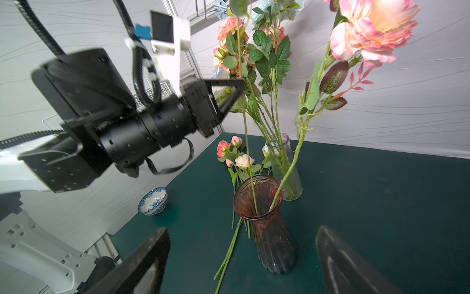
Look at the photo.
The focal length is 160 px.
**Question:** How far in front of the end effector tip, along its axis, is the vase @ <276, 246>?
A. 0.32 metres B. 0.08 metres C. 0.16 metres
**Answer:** C.

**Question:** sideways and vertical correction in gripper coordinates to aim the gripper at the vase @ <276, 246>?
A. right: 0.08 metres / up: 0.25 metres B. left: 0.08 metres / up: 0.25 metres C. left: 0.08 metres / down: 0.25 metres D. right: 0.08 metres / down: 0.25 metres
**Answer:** D.

